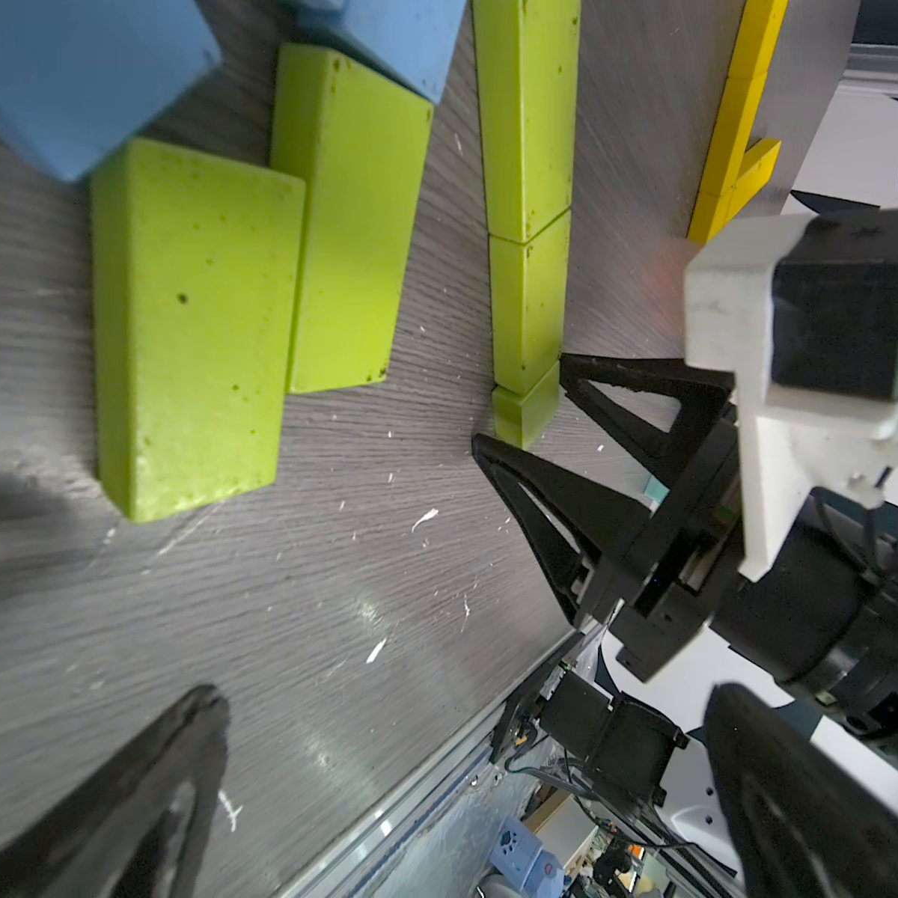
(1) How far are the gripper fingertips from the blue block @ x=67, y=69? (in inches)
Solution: My estimate: 4.3 inches.
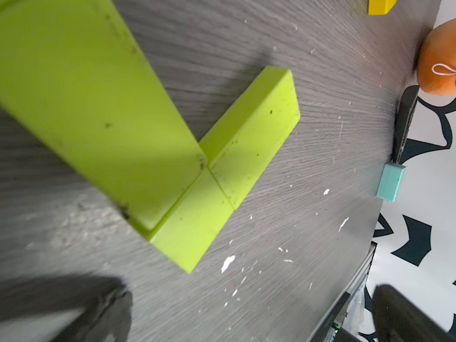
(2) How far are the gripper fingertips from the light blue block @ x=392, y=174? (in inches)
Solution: My estimate: 17.7 inches.
